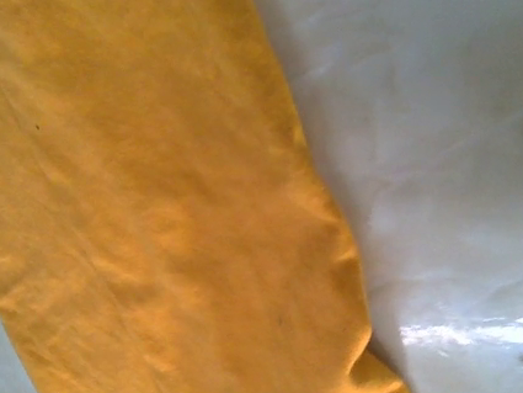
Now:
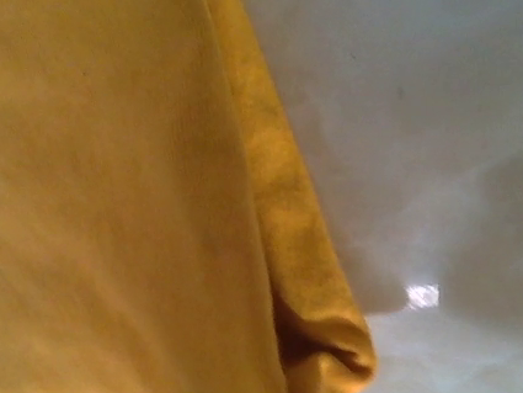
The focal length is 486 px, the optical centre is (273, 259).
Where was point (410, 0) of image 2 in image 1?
out of view
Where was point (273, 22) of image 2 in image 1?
out of view
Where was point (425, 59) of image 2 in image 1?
[494, 24]
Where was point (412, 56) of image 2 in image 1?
[485, 21]
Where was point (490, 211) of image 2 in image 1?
out of view
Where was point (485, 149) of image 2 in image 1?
out of view
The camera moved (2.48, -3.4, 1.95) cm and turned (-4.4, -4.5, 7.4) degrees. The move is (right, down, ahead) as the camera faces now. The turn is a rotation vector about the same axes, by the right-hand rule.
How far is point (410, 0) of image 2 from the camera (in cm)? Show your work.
Same point in image 1: out of view, so can't triangulate
Estimated depth ~ 7.6 cm
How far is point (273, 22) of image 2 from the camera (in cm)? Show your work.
Same point in image 1: out of view, so can't triangulate
Estimated depth ~ 8.8 cm
